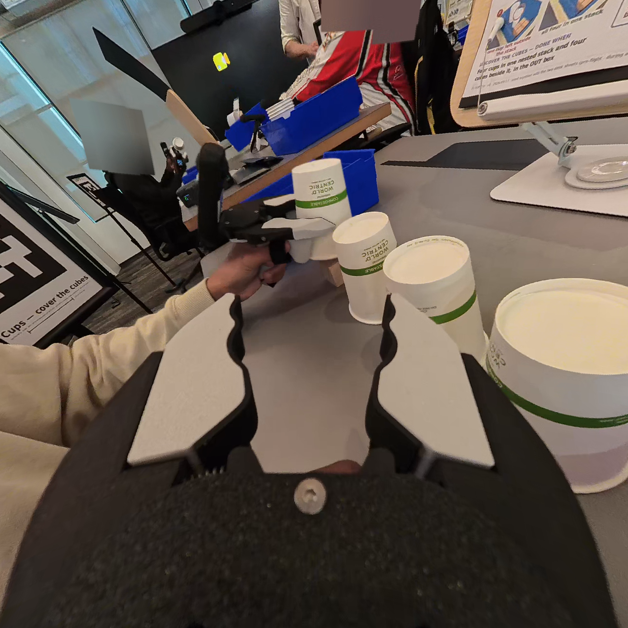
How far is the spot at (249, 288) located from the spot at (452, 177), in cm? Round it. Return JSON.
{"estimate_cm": 46}
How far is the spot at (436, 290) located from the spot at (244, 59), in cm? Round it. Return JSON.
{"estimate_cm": 434}
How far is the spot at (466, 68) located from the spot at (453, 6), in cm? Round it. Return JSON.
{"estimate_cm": 352}
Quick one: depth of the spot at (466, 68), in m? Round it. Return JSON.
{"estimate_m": 0.35}
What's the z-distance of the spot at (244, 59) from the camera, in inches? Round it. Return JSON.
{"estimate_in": 124}
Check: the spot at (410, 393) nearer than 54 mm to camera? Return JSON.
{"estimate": false}
